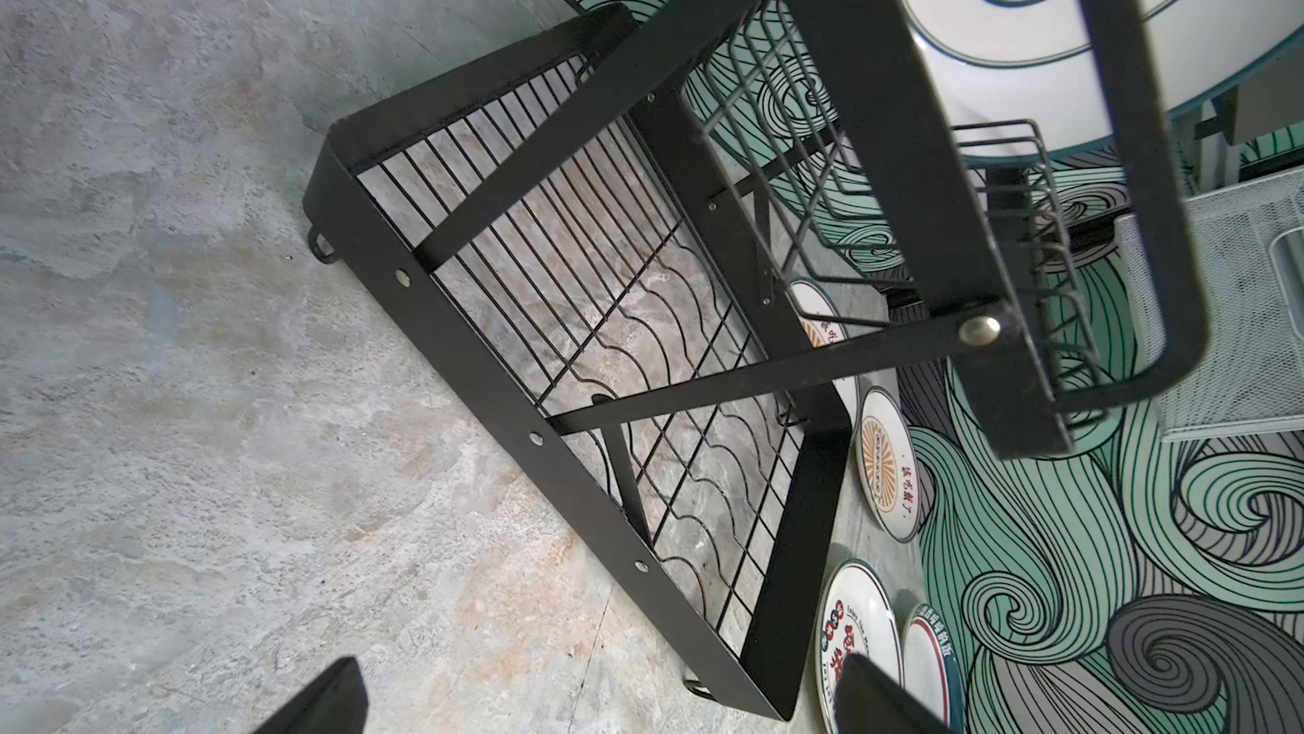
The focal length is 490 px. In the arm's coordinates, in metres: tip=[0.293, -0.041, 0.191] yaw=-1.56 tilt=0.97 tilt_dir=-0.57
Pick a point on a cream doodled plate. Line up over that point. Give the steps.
Cream doodled plate: at (989, 1)
Where the gripper would land: (347, 607)
Gap right in the image ~ 0.180 m
Gap up in the image ~ 0.250 m
Image right, in the arm's axes = (cos(yaw), sin(yaw)) = (cos(-1.56), sin(-1.56)) = (0.011, -1.000)
Image up, in the arm's axes = (-sin(yaw), cos(yaw)) = (1.000, 0.011)
Move = gap right * image right + gap up * image up = 0.180 * (0.011, -1.000) + 0.250 * (1.000, 0.011) = (0.252, -0.177) m
Goal = tip + move = (0.293, -0.041) + (0.252, -0.177) = (0.545, -0.218) m
Length of the move = sqrt(0.252**2 + (-0.177)**2) = 0.308 m
Lined up before moving (within 0.02 m)? 0.308 >= 0.02, so no
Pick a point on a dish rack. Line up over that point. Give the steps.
Dish rack: at (661, 315)
Where the gripper would land: (347, 607)
Gap right in the image ~ 0.215 m
Gap up in the image ~ 0.203 m
Image right, in the arm's axes = (cos(yaw), sin(yaw)) = (cos(-1.56), sin(-1.56)) = (0.011, -1.000)
Image up, in the arm's axes = (-sin(yaw), cos(yaw)) = (1.000, 0.011)
Move = gap right * image right + gap up * image up = 0.215 * (0.011, -1.000) + 0.203 * (1.000, 0.011) = (0.205, -0.213) m
Goal = tip + move = (0.293, -0.041) + (0.205, -0.213) = (0.498, -0.254) m
Length of the move = sqrt(0.205**2 + (-0.213)**2) = 0.296 m
Lined up before moving (within 0.02 m)? 0.296 >= 0.02, so no
